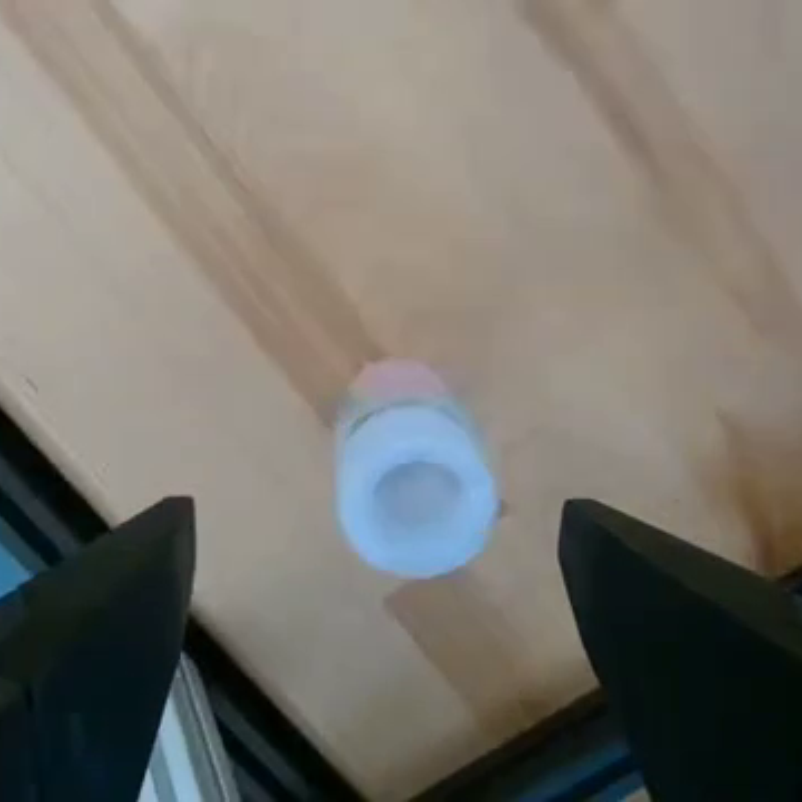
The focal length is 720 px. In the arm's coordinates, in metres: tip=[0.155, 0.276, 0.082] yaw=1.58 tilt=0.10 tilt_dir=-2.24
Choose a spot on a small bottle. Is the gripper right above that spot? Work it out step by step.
Small bottle: at (406, 484)
Where the gripper would land: (382, 433)
Offset right in the image ≈ 0.005 m
Offset up in the image ≈ -0.009 m
Image right, in the arm's axes = (cos(yaw), sin(yaw)) = (cos(1.58), sin(1.58)) = (-0.009, 1.000)
Image up, in the arm's axes = (-sin(yaw), cos(yaw)) = (-1.000, -0.009)
Move = offset right × image right + offset up × image up = 0.005 × (-0.009, 1.000) + (-0.009) × (-1.000, -0.009) = (0.009, 0.005) m
Target = tip + move = (0.155, 0.276) + (0.009, 0.005) = (0.164, 0.281) m
Distance to move = √(0.009² + 0.005²) = 0.010 m
Lined up (within 0.02 m)? 0.010 < 0.02, so yes
